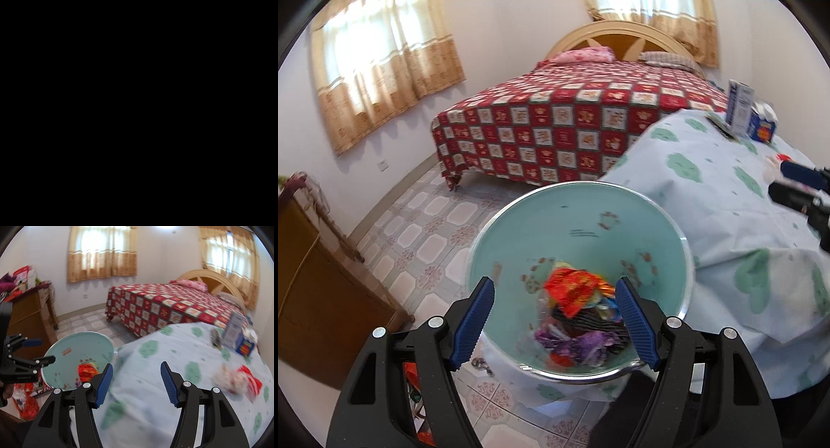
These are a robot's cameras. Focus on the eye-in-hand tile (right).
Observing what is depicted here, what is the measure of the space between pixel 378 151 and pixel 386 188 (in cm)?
37.2

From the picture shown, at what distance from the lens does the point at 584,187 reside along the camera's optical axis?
0.876ft

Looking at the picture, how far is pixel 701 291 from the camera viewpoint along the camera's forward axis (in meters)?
0.17

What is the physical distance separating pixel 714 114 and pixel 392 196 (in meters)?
2.24

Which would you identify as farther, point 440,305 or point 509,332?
point 440,305

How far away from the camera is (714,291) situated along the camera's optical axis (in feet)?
0.53

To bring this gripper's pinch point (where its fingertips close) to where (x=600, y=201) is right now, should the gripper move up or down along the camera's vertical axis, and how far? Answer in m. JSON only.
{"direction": "up", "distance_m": 0.067}

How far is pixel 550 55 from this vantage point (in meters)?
2.06

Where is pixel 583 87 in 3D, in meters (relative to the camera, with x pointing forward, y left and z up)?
(0.679, -0.109, 0.530)

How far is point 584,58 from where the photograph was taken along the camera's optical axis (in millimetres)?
1632

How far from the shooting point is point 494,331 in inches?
6.75

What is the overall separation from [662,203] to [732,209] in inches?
3.66

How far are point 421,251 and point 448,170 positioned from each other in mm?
550

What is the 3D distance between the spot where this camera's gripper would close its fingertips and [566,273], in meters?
0.16

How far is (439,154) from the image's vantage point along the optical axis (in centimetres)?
116.5

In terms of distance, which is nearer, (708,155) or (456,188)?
(708,155)

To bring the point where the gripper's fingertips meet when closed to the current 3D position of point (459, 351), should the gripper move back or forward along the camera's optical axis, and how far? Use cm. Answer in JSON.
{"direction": "back", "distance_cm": 7.0}

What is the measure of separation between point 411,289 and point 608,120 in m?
1.19

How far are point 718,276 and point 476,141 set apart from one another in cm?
114.2

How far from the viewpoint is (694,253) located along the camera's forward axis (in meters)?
0.19

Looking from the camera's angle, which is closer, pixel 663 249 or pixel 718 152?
pixel 663 249

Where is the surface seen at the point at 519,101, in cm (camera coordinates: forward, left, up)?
(73.8, 13.8, 50.1)

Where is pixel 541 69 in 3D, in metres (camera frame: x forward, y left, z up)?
(1.797, 0.139, 1.668)

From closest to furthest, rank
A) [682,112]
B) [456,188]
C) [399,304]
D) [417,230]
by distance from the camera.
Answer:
[682,112] → [399,304] → [417,230] → [456,188]

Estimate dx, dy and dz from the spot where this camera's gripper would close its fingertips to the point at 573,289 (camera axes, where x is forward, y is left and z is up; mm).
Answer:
(138, -25, -47)

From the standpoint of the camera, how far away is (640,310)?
0.08 m

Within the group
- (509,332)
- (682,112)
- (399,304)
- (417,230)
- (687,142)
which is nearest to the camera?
(509,332)
